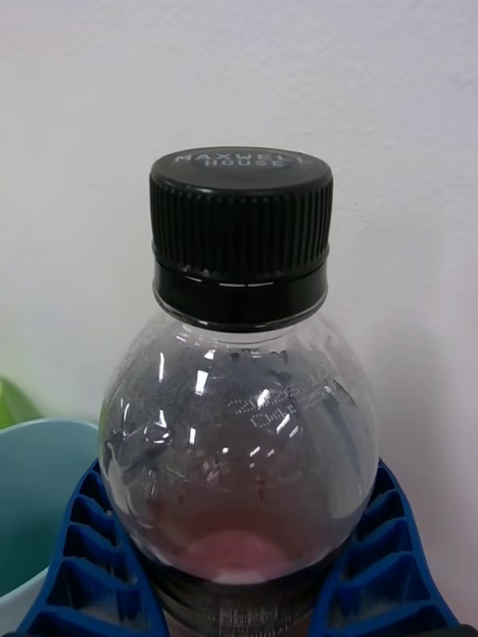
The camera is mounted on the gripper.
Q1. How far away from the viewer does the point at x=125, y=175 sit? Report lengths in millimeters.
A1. 208 millimeters

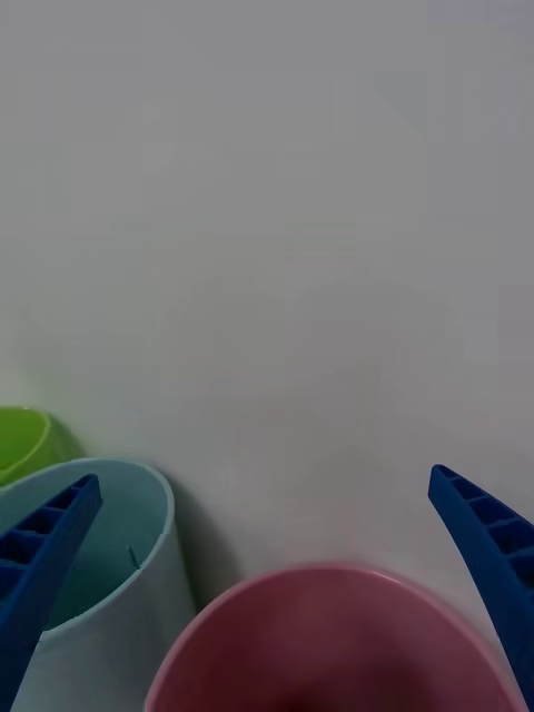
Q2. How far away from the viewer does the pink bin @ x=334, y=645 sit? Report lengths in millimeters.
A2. 262 millimeters

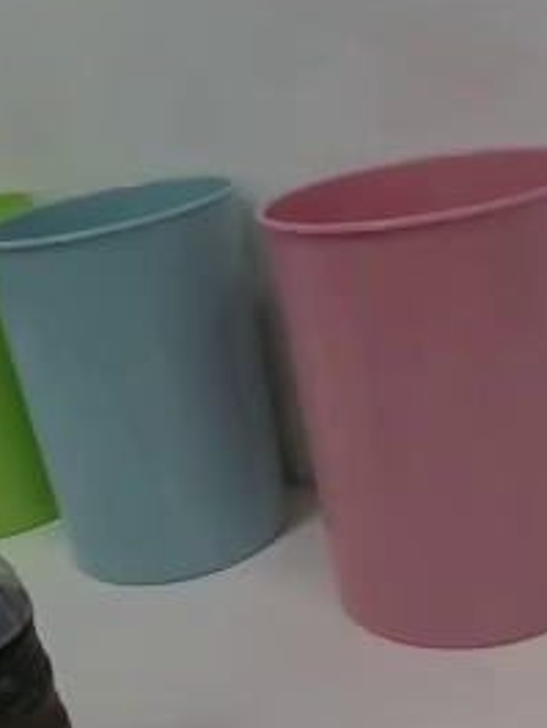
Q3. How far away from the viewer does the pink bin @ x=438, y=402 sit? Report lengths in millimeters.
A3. 504 millimeters

